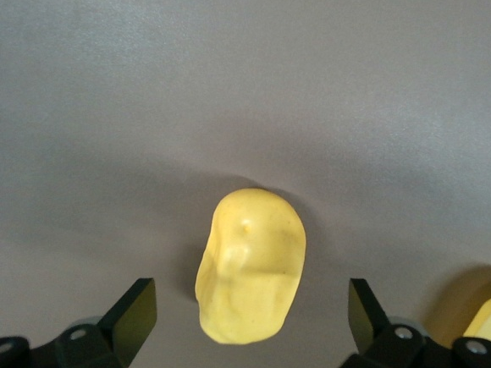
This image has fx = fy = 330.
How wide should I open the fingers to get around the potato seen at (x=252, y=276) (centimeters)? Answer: 6.0cm
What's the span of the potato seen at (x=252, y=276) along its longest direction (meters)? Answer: 0.090m
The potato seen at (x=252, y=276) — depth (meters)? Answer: 0.180m
